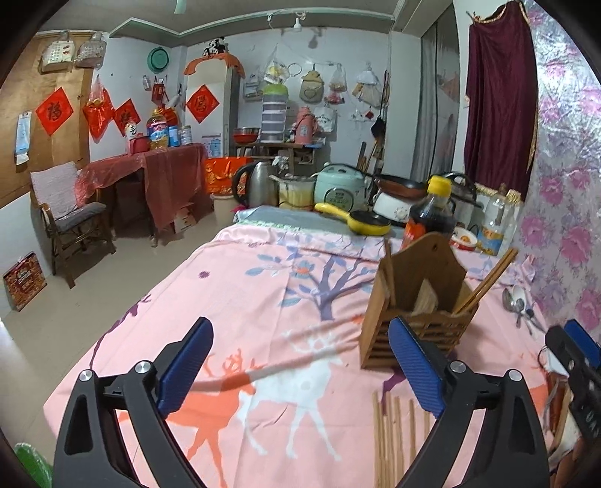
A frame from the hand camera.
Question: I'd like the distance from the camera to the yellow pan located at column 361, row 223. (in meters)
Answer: Approximately 0.724 meters.

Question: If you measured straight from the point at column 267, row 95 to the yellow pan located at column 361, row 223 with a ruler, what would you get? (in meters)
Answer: Approximately 1.778 meters.

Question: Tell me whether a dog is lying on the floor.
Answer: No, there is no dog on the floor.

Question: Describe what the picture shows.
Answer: A gripper reaches over a table with a pink deer-and-tree patterned cloth, holding a wooden utensil holder, chopsticks, bottles and cookware, in a home with a chair, a second cloth-covered table and red decorations in the background.

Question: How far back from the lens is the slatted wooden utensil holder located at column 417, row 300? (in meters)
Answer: Approximately 0.291 meters.

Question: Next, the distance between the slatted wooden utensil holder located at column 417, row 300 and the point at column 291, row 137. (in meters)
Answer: Approximately 2.115 meters.

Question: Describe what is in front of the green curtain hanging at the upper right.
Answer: The solid-coloured curtain at the upper right is dark maroon, not green, and a floral curtain hangs in front of it to the right.

